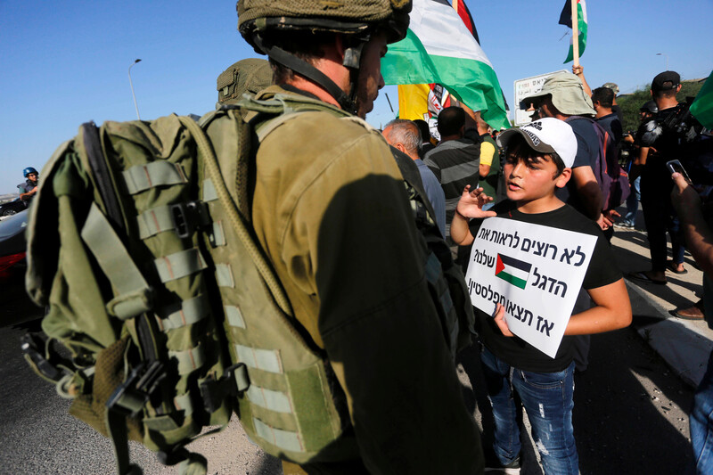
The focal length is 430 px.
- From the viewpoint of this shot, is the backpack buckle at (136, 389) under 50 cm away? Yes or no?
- no
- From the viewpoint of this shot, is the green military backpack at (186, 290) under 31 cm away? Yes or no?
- no
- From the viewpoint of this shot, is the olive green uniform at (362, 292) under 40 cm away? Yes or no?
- no
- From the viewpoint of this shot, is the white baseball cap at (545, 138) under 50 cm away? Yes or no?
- no
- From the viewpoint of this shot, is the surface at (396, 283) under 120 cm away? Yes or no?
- yes
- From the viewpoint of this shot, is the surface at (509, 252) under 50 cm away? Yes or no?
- no
